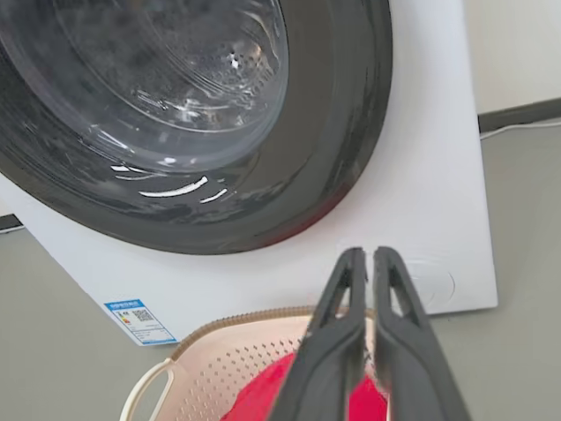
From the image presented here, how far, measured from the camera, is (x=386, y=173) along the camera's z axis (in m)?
0.45

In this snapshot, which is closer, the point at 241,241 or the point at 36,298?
the point at 241,241

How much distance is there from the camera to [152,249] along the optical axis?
0.61 meters

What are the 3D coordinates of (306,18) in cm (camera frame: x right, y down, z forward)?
(2.0, -15.6, 34.4)

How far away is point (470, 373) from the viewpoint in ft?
1.69

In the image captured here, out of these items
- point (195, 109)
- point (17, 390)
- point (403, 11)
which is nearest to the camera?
point (403, 11)

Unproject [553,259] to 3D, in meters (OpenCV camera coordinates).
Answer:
(0.409, 0.077, 0.591)

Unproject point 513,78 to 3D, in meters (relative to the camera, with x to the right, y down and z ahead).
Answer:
(0.518, -0.294, 0.873)

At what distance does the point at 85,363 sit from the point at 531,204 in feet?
2.74

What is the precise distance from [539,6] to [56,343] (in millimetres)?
1166

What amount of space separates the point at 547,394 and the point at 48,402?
2.531ft

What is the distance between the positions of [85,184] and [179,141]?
11.8 centimetres

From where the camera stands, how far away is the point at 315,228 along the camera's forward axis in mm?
521

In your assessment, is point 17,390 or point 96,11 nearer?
point 96,11

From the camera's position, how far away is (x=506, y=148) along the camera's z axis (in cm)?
84.5

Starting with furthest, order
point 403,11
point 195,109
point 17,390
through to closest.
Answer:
1. point 17,390
2. point 195,109
3. point 403,11

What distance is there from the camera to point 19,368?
900 millimetres

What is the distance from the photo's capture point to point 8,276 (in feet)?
3.96

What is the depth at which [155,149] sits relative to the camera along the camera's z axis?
20.19 inches

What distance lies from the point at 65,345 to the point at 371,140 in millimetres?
765

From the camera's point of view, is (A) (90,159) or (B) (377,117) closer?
(B) (377,117)

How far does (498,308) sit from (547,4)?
636 millimetres

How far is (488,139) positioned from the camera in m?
0.90
